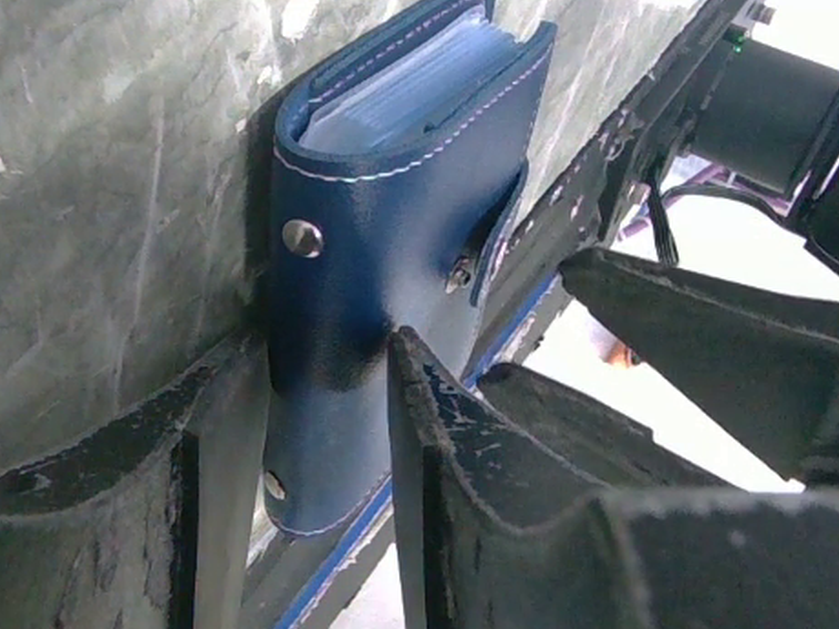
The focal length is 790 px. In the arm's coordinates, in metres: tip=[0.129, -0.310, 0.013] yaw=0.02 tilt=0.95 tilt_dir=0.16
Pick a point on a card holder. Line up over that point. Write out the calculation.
Card holder: pixel (391, 216)
Spot straight below the gripper: (321, 335)
Error right in the image ≈ 0.004 m
Error up in the image ≈ 0.034 m
Image right, in the arm's axes = (cos(yaw), sin(yaw)) = (cos(0.02), sin(0.02)) = (1.000, 0.020)
Image up, in the arm's axes = (-sin(yaw), cos(yaw)) = (-0.020, 1.000)
Move = error right × image right + error up × image up = 0.004 × (1.000, 0.020) + 0.034 × (-0.020, 1.000) = (0.003, 0.034) m
New position = tip + move = (0.129, -0.310) + (0.003, 0.034) = (0.132, -0.276) m
Distance to move = √(0.003² + 0.034²) = 0.034 m
Lined up before the move (within 0.02 m)? 0.034 ≥ 0.02, so no
